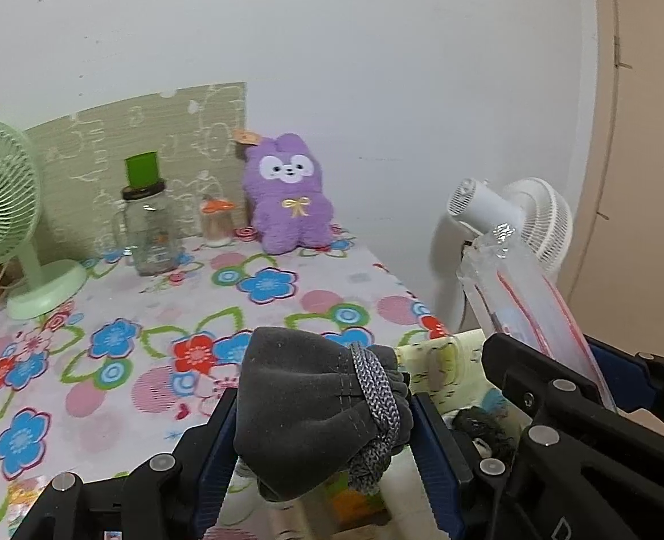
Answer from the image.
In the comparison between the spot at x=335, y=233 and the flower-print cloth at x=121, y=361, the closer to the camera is the flower-print cloth at x=121, y=361.
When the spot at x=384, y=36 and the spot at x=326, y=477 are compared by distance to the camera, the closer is the spot at x=326, y=477.
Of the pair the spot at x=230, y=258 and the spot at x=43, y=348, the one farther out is the spot at x=230, y=258.
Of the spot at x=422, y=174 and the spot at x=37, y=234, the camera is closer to the spot at x=37, y=234.
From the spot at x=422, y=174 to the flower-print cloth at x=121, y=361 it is 69.9 centimetres.
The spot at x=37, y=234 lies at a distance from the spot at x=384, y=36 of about 78.5 centimetres.
